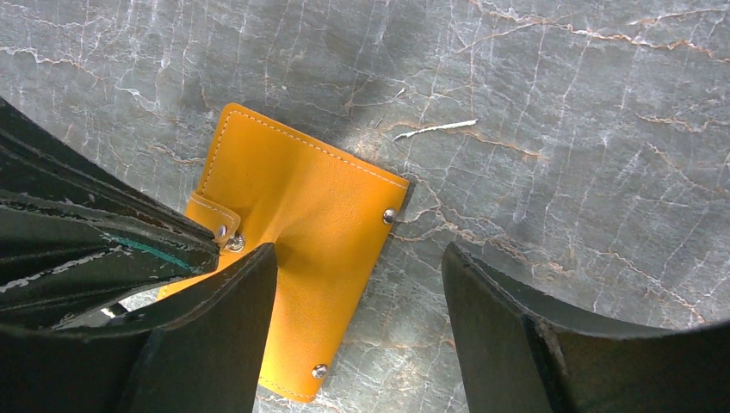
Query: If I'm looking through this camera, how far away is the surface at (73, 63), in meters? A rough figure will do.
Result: 0.19
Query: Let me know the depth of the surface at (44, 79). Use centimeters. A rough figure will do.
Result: 19
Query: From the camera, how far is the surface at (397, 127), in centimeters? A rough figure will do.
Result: 16
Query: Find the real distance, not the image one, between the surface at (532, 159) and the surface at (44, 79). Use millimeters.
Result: 242
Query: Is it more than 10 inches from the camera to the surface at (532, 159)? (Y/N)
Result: N
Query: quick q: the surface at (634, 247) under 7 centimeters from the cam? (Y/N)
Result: N
